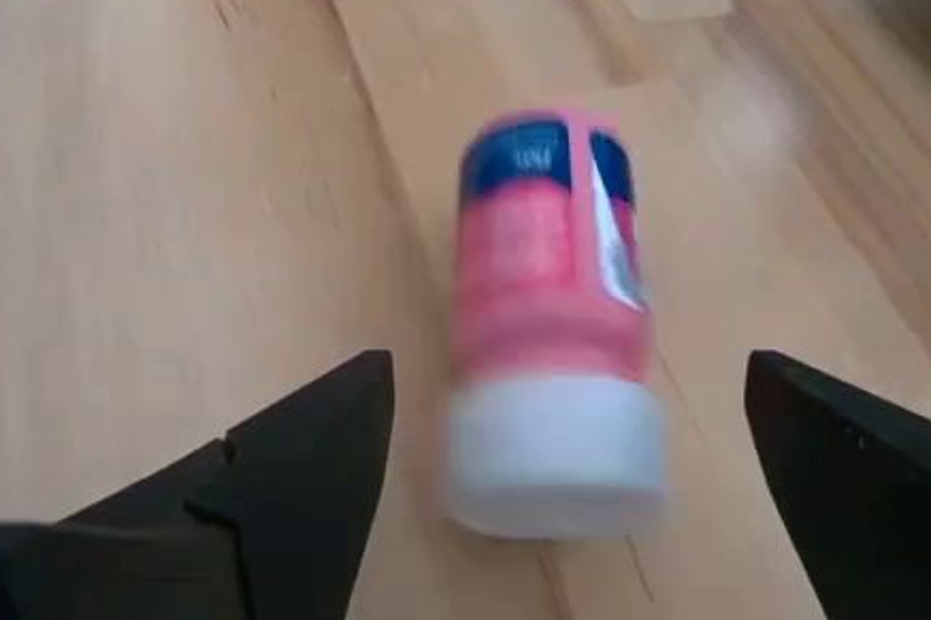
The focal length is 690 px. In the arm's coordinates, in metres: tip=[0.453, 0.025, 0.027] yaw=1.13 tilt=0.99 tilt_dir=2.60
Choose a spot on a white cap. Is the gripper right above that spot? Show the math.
White cap: pixel (552, 471)
Going straight down, the gripper lands at: (580, 375)
Offset right in the image ≈ -0.005 m
Offset up in the image ≈ -0.015 m
Image right, in the arm's axes = (cos(yaw), sin(yaw)) = (cos(1.13), sin(1.13)) = (0.427, 0.904)
Image up, in the arm's axes = (-sin(yaw), cos(yaw)) = (-0.904, 0.427)
Move = offset right * image right + offset up * image up = -0.005 * (0.427, 0.904) + (-0.015) * (-0.904, 0.427) = (0.011, -0.011) m
Target = tip + move = (0.453, 0.025) + (0.011, -0.011) = (0.464, 0.014) m
Distance to move = sqrt(0.011^2 + (-0.011)^2) = 0.016 m
Lined up (within 0.02 m)? 0.016 < 0.02, so yes
